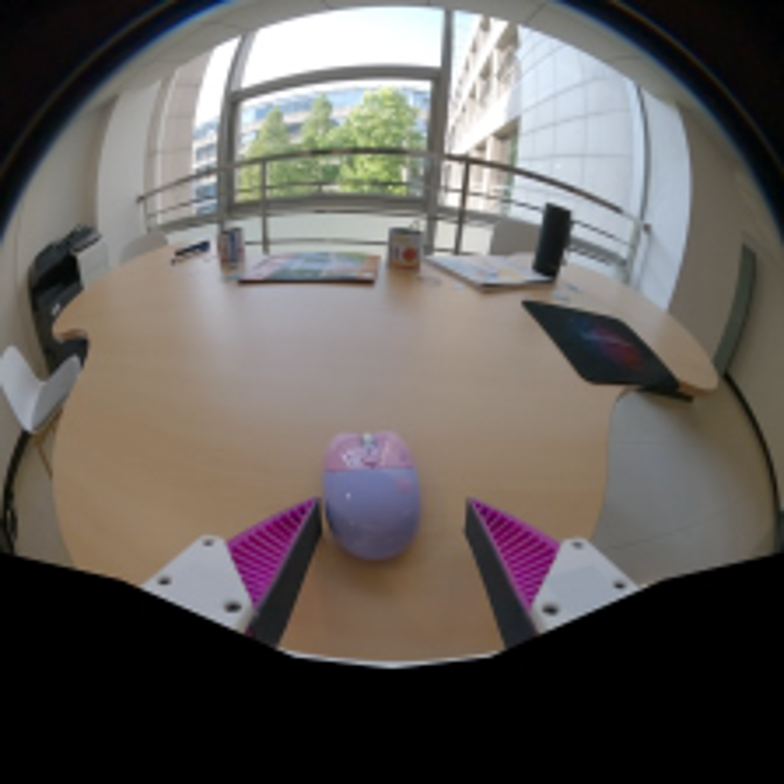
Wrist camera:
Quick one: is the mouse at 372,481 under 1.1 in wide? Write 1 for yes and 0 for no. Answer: 0
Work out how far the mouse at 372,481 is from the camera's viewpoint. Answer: The depth is 7 in.
